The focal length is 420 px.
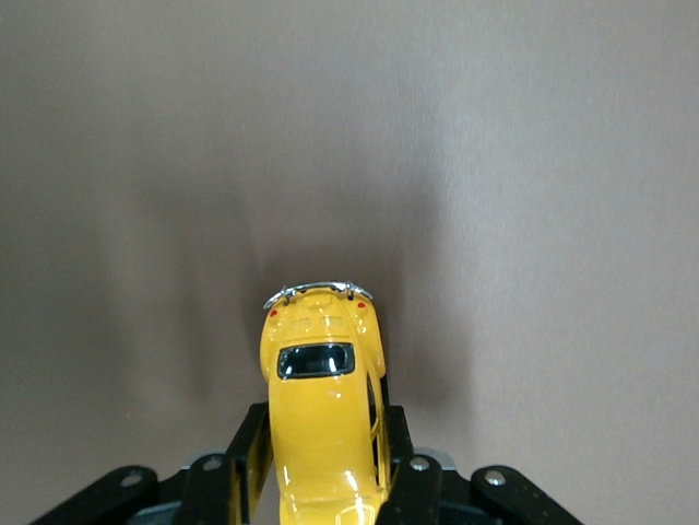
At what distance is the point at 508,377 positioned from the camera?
0.166 m

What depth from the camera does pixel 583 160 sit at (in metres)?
0.153

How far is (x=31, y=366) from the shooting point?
7.02 inches

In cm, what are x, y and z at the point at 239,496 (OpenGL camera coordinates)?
(-3.2, -6.5, -11.9)

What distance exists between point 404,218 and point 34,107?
0.150 meters

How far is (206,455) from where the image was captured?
0.392 ft

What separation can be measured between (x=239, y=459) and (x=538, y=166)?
0.141 meters

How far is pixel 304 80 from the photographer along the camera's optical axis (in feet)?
0.510

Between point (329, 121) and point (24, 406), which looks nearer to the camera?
point (329, 121)

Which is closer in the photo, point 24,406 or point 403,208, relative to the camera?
point 403,208

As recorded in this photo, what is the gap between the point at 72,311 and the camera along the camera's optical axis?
6.84 inches

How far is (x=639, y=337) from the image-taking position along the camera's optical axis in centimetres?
16.0

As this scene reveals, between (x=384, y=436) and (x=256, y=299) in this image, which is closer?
(x=384, y=436)

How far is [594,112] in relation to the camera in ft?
0.491

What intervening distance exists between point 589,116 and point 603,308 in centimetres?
7.1

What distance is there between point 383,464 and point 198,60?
0.160m

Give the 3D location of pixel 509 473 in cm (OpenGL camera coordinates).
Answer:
(4.0, -5.3, -10.8)

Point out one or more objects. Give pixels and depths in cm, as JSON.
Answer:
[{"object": "yellow beetle car", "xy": [323, 400], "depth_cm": 13.5}]
